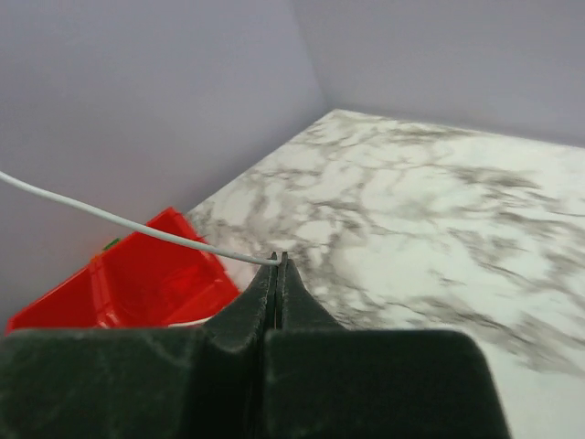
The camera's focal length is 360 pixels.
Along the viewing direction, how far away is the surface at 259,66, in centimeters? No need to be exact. 65 cm
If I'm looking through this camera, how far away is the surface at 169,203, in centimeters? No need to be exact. 65 cm
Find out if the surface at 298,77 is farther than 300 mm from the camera yes
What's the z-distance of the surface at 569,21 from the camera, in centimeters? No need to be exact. 33 cm
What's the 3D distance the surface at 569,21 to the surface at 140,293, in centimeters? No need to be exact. 57 cm
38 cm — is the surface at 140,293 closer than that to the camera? no
